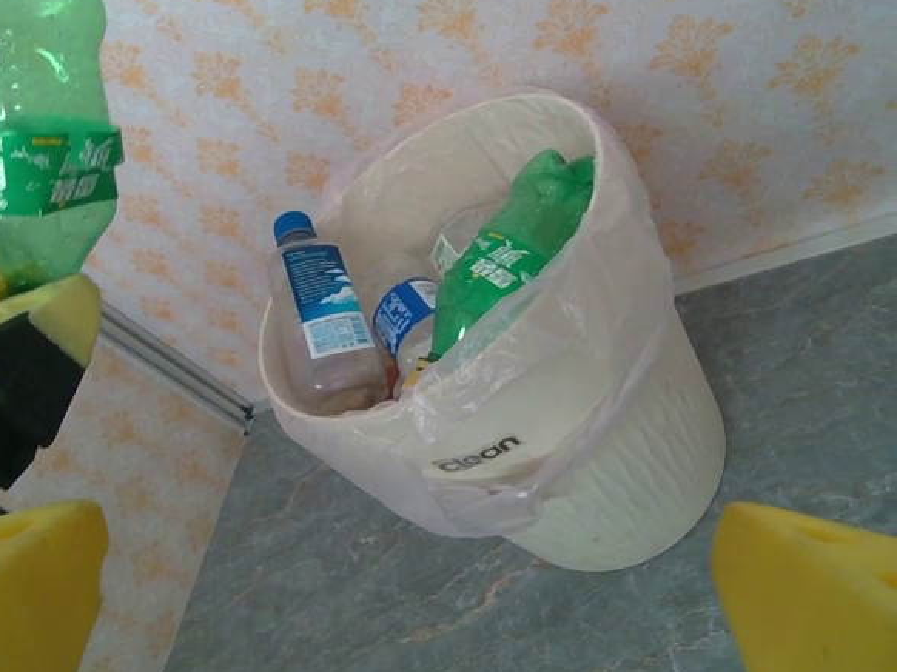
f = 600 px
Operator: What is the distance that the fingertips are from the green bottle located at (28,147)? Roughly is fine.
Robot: 21 centimetres
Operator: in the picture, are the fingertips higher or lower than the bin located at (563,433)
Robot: lower
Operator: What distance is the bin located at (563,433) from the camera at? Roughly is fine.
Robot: 31 centimetres
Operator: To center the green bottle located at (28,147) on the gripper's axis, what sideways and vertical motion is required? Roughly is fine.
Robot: left: 14 centimetres, up: 3 centimetres
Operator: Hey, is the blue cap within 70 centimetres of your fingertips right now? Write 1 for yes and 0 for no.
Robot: 1
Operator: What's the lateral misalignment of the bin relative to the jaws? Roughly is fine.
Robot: right: 8 centimetres
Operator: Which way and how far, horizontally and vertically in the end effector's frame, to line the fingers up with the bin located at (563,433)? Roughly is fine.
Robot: right: 8 centimetres, down: 13 centimetres
